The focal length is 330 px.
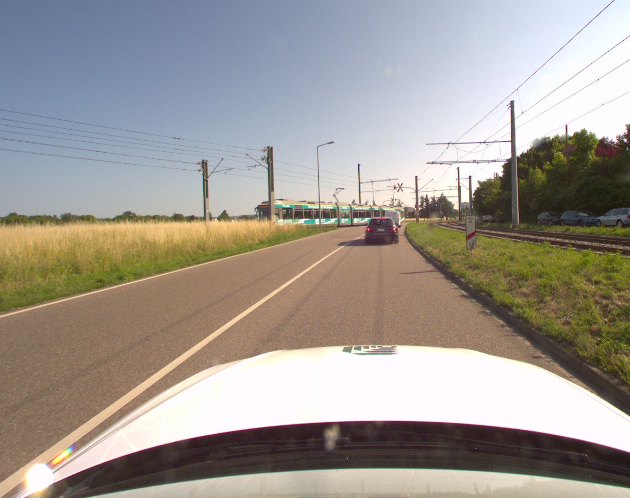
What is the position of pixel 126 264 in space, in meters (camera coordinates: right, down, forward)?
(-5.80, 0.43, 11.57)

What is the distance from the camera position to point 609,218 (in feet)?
70.3

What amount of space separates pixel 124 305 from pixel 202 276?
2847 mm

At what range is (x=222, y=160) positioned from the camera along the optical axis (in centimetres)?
3254

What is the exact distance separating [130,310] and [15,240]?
25.0ft

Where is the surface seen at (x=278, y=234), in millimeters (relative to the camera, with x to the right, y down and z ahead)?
(-2431, -1022, 23905)

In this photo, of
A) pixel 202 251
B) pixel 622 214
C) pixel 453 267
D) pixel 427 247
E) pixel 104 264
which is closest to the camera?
pixel 453 267

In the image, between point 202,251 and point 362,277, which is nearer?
point 362,277

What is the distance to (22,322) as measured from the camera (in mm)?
5768

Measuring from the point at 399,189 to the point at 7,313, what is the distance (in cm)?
4467

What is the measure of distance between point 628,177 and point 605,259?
30.6 meters

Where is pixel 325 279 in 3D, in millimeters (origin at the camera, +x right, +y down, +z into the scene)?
(310, 733, 8359)

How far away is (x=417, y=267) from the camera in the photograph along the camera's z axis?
957cm

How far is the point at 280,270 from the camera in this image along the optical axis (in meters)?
9.86

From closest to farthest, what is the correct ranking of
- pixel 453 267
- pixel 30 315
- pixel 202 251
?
pixel 30 315, pixel 453 267, pixel 202 251

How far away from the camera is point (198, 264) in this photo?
11832mm

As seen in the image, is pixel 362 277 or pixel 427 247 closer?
pixel 362 277

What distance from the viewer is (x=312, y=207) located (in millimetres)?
40770

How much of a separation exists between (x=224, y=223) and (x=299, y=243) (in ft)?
22.9

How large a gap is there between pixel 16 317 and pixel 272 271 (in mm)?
4990

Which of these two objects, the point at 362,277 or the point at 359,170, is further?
the point at 359,170

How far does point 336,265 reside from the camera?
1044 centimetres

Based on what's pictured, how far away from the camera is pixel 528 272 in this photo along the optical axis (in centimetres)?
555
